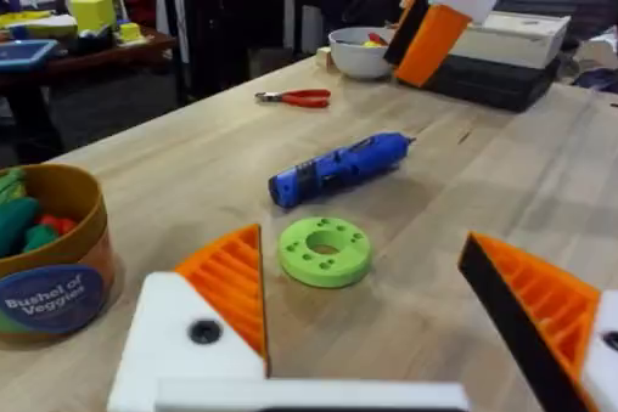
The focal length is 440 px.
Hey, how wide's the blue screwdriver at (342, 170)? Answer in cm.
4.7
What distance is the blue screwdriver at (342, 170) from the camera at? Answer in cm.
52.4
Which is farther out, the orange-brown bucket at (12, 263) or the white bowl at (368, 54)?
white bowl
